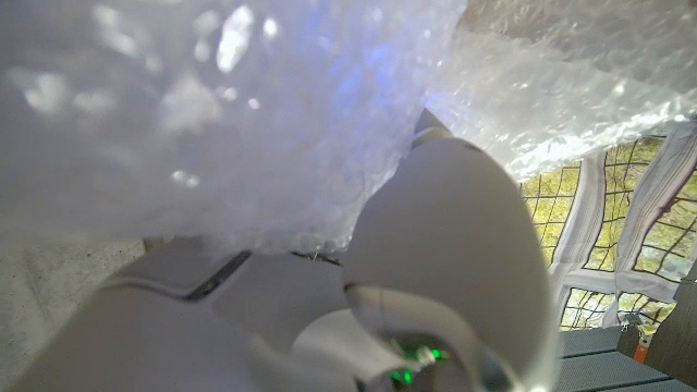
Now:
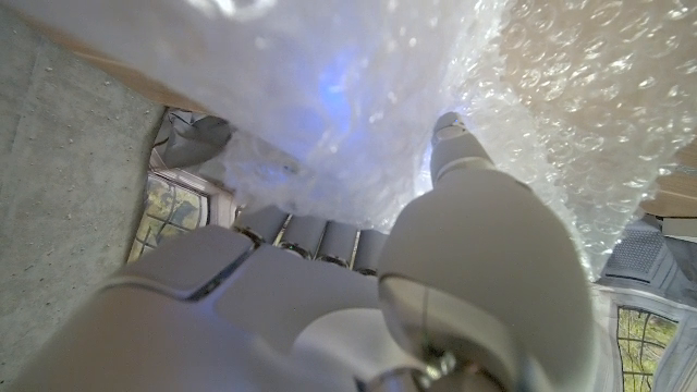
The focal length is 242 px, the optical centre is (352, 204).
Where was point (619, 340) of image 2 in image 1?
[605, 167]
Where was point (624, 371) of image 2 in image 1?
[607, 193]
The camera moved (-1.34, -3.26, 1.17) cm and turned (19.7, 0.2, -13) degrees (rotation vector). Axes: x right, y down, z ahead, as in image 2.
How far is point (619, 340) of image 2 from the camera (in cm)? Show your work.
In image 1: (605, 167)
Lens distortion: small, but non-square pixels can throw off triangulation
Depth by eye ≈ 61.9 cm
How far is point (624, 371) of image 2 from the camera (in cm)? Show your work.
In image 1: (607, 193)
Lens distortion: small, but non-square pixels can throw off triangulation
Depth by eye ≈ 61.1 cm
